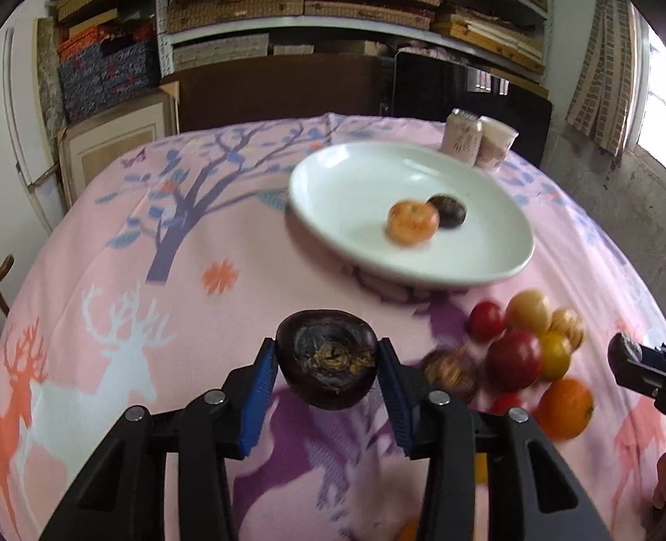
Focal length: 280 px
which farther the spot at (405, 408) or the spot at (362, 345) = The spot at (362, 345)
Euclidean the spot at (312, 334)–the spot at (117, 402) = 14.5 centimetres
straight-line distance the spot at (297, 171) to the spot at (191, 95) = 96.1 centimetres
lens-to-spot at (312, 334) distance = 10.9 centimetres
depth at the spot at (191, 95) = 81.4 centimetres
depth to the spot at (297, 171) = 26.5 centimetres
